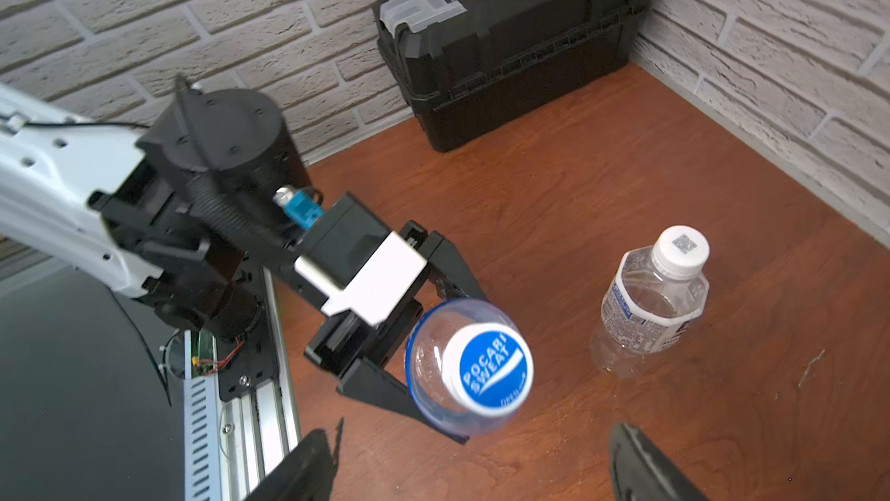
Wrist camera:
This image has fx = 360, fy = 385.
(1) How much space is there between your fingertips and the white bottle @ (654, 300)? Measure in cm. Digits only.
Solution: 20.6
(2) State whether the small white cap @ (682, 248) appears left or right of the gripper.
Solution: right
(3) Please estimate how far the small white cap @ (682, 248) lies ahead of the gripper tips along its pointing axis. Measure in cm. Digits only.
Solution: 14.1
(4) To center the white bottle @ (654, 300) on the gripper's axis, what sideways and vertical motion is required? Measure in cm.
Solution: 12.7 to the right / 6.0 down
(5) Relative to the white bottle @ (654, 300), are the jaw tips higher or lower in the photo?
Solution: lower
